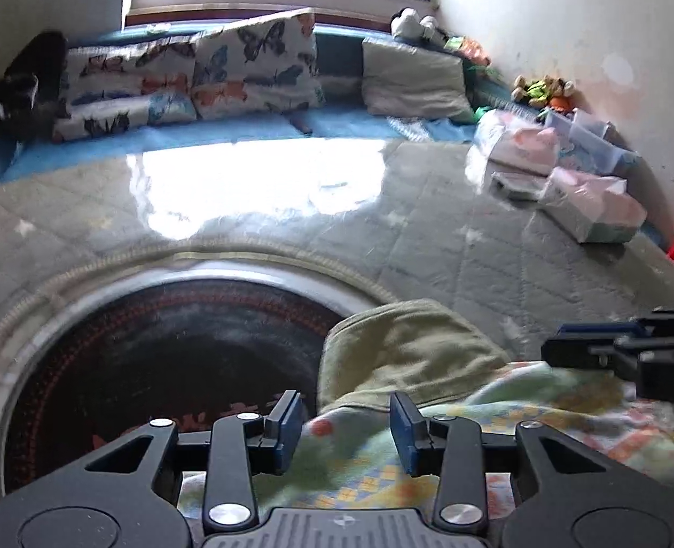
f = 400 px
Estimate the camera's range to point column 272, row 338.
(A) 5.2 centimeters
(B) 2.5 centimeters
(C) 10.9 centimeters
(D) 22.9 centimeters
(D) 22.9 centimeters
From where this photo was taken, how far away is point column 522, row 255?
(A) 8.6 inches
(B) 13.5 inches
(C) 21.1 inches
(B) 13.5 inches
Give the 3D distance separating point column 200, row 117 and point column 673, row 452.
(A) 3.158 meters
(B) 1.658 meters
(B) 1.658 meters
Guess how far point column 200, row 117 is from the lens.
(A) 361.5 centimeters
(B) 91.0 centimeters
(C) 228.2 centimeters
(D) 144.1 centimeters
(D) 144.1 centimeters
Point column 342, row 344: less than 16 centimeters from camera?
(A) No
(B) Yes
(A) No
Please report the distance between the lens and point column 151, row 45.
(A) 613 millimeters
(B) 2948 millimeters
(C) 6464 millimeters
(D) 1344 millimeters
(D) 1344 millimeters
